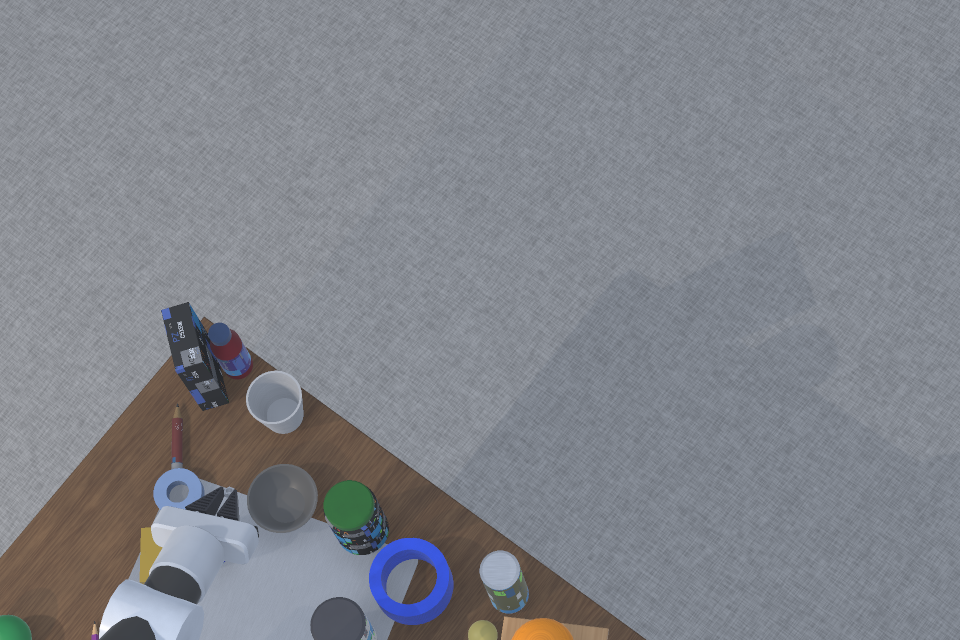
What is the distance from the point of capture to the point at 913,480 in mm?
3937

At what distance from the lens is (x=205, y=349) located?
3.336m

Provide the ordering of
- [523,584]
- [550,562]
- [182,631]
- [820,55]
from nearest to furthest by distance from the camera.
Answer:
1. [182,631]
2. [523,584]
3. [550,562]
4. [820,55]

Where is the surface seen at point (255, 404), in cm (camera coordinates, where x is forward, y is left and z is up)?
(337.0, 31.3, -11.8)

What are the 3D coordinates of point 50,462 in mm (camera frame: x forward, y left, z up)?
(4117, 731, -242)

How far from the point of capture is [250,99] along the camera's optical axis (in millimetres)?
4324

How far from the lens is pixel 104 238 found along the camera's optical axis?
13.968 feet

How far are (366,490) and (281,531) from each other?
0.535 ft

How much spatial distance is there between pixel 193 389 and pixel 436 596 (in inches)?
17.62

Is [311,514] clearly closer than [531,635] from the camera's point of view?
No

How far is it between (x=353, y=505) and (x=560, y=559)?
0.811 meters

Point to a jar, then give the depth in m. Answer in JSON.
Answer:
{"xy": [355, 517], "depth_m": 3.210}

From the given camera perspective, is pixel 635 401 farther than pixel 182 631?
Yes

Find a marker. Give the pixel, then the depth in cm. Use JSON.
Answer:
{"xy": [177, 439], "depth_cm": 340.1}

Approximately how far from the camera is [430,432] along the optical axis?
13.320 ft

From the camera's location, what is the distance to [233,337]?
334.5 cm

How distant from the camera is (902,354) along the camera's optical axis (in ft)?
13.178

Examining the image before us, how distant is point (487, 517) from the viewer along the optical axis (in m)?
3.995

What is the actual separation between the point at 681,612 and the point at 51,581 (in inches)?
42.22
